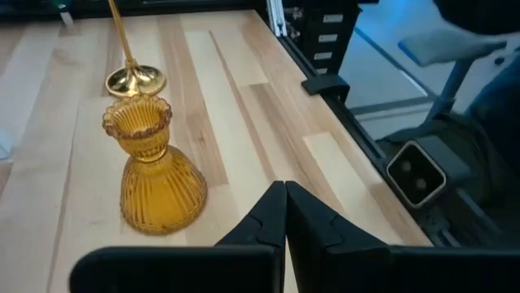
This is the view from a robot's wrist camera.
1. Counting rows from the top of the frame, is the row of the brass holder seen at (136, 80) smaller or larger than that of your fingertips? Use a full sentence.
The row number is smaller for the brass holder seen at (136, 80).
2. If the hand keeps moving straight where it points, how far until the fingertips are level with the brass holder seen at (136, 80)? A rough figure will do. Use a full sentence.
Moving straight along its axis, the tool tip reaches the level of the brass holder seen at (136, 80) after 23 cm.
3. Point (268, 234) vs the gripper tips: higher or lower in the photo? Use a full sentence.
In the photo, point (268, 234) appears lower than the gripper tips.
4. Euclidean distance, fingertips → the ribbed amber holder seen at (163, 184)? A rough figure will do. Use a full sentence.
From the fingertips, the distance to the ribbed amber holder seen at (163, 184) comes to 12 cm.
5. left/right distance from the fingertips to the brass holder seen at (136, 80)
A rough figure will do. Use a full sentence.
Relative to the jaws, the side-to-side position of the brass holder seen at (136, 80) is 17 cm left.
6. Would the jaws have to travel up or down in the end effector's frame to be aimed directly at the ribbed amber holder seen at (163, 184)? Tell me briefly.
Go down.
